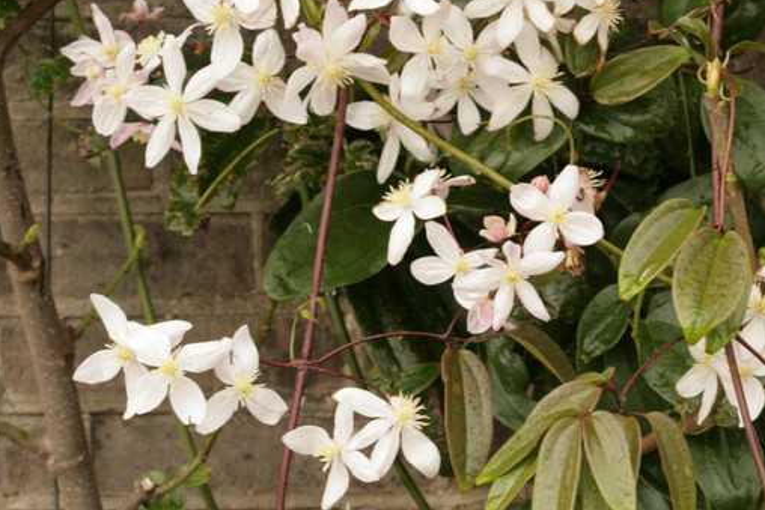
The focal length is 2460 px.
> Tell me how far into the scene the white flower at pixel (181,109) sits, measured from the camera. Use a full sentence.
Seen from the camera, the white flower at pixel (181,109) lies at a depth of 4.0 ft.
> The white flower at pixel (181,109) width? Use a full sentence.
Measured across, the white flower at pixel (181,109) comes to 0.2 ft.
